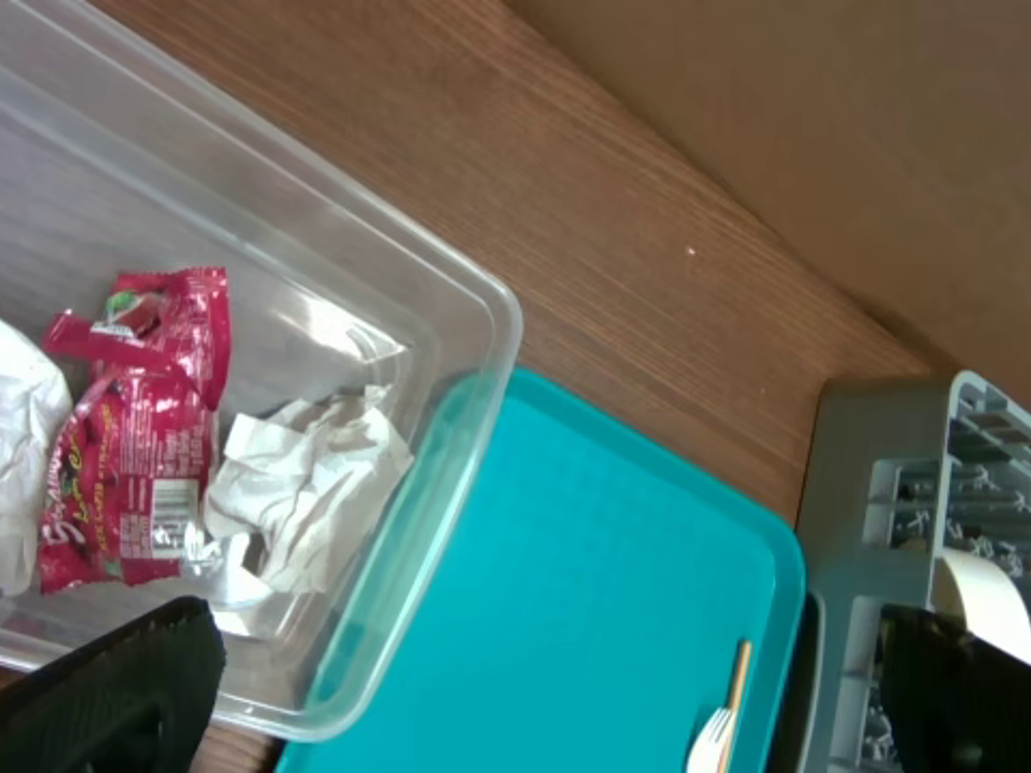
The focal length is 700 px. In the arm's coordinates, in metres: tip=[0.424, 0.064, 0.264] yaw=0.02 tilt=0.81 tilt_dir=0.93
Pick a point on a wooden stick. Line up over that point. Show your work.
Wooden stick: pixel (746, 645)
Going straight down, the gripper lands at: (246, 537)
Gap right in the image ~ 0.322 m
Gap up in the image ~ -0.080 m
Image right, in the arm's axes = (cos(yaw), sin(yaw)) = (cos(0.02), sin(0.02)) = (1.000, 0.020)
Image up, in the arm's axes = (-sin(yaw), cos(yaw)) = (-0.020, 1.000)
Move = gap right * image right + gap up * image up = 0.322 * (1.000, 0.020) + (-0.080) * (-0.020, 1.000) = (0.324, -0.074) m
Target = tip + move = (0.424, 0.064) + (0.324, -0.074) = (0.748, -0.010) m
Distance to move = sqrt(0.324**2 + (-0.074)**2) = 0.332 m
Lined up before moving (within 0.02 m)? 0.332 >= 0.02, so no
